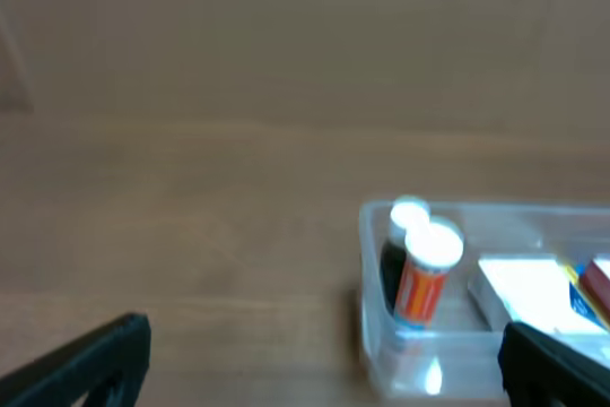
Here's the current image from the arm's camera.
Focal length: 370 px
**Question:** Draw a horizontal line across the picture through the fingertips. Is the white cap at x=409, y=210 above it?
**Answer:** Yes.

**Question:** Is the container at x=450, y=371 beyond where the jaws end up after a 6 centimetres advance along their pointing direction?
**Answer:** Yes.

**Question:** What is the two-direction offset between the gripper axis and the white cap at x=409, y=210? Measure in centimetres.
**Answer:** Right by 6.4 centimetres, down by 5.3 centimetres.

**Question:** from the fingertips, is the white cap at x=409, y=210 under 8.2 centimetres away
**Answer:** No.

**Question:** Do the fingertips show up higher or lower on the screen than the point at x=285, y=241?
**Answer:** Lower.

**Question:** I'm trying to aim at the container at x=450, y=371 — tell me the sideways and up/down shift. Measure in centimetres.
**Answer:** Right by 8.7 centimetres, down by 14.1 centimetres.

